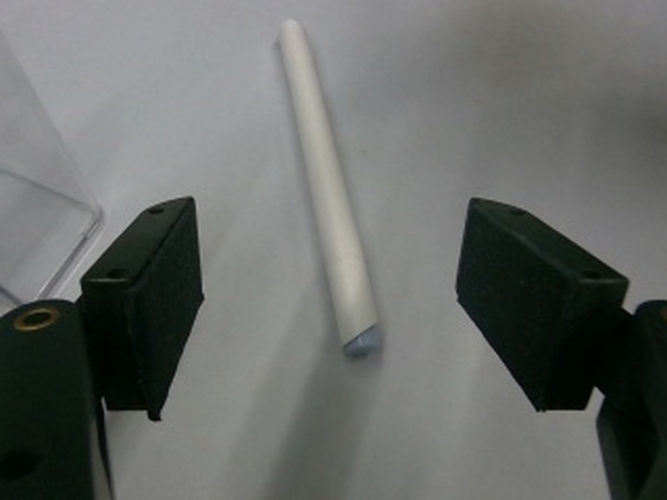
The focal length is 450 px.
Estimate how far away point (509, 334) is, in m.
0.085
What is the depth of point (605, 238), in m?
0.166
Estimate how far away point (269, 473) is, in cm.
12.5
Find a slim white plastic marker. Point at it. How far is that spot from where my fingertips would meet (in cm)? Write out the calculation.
Where the fingertips would meet: at (318, 230), depth: about 10.8 cm
Slim white plastic marker: at (330, 188), depth: about 15.7 cm
Forward = object depth - fingertip depth = 15.7 - 10.8 = 4.9 cm
Right of the fingertips: about 0.6 cm
Down from the fingertips: about -1.7 cm
Total distance = sqrt(forward^2 + right^2 + down^2) = sqrt(4.9^2 + 0.6^2 + (-1.7)^2) = 5.2 cm
